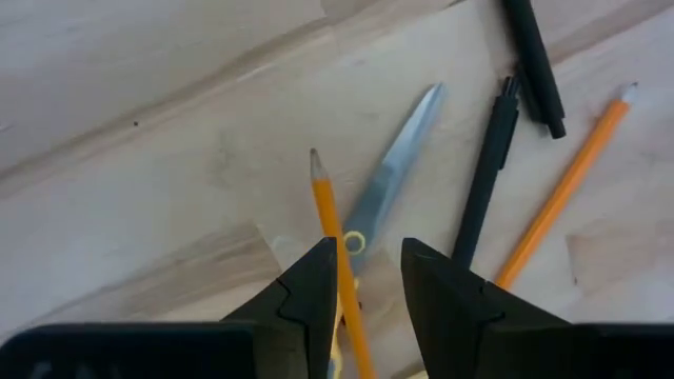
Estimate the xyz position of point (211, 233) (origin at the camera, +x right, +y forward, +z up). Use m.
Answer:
(-0.056, 0.149, -0.019)

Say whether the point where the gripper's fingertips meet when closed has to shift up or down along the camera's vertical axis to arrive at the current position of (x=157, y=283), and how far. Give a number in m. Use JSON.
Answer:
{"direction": "down", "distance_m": 0.022}

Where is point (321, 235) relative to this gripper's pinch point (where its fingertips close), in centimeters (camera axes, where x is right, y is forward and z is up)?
(-1.9, 5.0, -0.2)

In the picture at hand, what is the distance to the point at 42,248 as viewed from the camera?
13.6 centimetres

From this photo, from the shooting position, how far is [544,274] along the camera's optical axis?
0.633ft

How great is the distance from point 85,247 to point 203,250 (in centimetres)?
4.6

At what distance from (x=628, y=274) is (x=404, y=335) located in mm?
146

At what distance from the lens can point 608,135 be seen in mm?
178

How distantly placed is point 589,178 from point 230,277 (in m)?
0.195

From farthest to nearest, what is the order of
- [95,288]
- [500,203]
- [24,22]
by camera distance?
1. [500,203]
2. [95,288]
3. [24,22]

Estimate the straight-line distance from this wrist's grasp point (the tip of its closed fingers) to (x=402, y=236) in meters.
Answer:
0.063

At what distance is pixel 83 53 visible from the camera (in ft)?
0.411

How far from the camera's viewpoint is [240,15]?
0.133 m

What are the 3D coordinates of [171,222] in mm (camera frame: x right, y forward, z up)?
(-72, 145, -14)

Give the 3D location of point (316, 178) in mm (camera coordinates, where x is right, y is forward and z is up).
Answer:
(-10, 151, 5)

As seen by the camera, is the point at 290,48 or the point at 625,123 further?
the point at 625,123

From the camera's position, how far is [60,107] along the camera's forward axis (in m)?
0.127

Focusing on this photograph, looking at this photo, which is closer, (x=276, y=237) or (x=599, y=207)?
(x=276, y=237)

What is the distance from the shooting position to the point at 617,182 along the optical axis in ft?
0.625

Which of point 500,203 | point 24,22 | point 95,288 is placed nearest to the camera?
point 24,22

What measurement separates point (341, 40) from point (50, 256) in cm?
14.9

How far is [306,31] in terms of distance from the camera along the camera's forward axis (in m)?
0.140

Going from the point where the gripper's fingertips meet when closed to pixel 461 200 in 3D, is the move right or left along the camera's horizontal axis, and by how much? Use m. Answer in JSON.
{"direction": "right", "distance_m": 0.051}

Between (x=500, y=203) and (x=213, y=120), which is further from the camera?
(x=500, y=203)

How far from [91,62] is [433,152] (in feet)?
0.478

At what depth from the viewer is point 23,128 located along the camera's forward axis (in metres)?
0.126

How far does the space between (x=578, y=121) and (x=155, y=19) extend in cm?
20.3
